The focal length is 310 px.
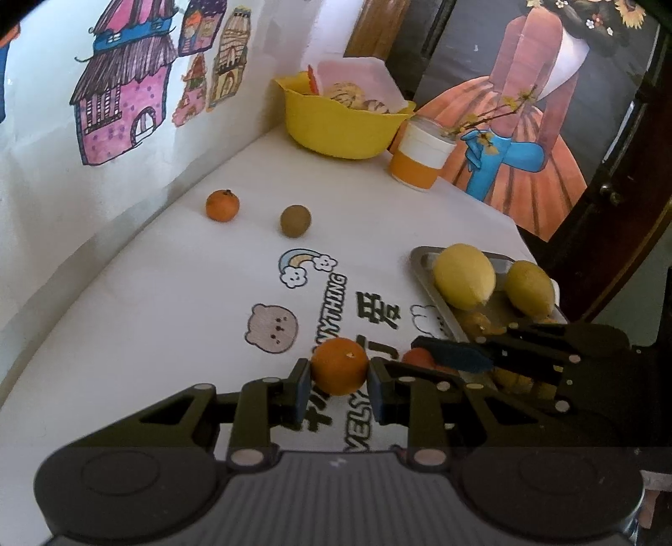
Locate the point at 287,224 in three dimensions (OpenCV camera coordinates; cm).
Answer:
(-4.2, -5.7, 25.6)

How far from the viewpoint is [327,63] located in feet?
1.10

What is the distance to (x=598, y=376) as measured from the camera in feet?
0.37

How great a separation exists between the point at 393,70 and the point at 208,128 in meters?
0.59

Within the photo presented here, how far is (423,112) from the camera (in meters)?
0.67

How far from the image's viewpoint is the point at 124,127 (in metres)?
0.13

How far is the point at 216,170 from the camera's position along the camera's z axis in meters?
0.31

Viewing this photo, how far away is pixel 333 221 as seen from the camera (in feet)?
1.01

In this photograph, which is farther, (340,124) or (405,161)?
(405,161)

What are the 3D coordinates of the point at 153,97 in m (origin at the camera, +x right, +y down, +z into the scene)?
(-0.116, -0.122, 0.141)

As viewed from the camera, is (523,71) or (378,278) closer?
(378,278)

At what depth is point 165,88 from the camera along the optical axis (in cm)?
14.6

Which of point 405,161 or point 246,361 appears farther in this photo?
point 405,161

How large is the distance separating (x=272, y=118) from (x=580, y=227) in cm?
95.6

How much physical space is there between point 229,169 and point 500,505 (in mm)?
365

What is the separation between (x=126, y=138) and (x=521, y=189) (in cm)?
91.7

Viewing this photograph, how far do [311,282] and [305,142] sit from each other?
0.27m

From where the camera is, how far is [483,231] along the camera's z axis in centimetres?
43.8

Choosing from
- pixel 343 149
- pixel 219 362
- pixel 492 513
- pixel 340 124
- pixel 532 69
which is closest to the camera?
pixel 492 513

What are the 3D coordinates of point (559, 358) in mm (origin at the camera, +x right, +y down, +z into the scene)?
(119, 36, 134)

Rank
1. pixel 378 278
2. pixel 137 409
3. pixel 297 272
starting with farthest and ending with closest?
pixel 378 278
pixel 297 272
pixel 137 409

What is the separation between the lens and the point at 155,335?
0.16 meters

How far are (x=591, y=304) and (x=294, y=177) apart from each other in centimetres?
91.7
